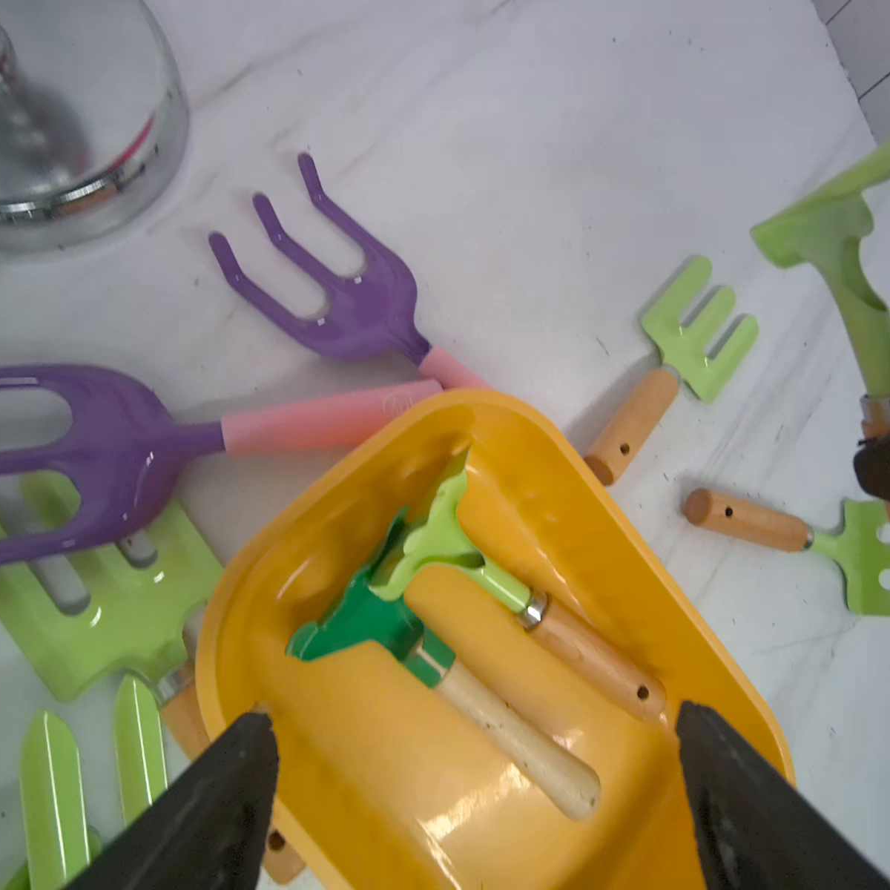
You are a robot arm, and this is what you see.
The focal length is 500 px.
How far is it, along the gripper's heading, from the fingertips to the green hand fork at (684, 341)?
[1] 39.4 cm
[2] 92.0 cm
[3] 25.8 cm
[4] 60.2 cm
[3] 25.8 cm
I'm aiming for the green hand fork at (684, 341): left or right from here?
[1] left
[2] right
[2] right
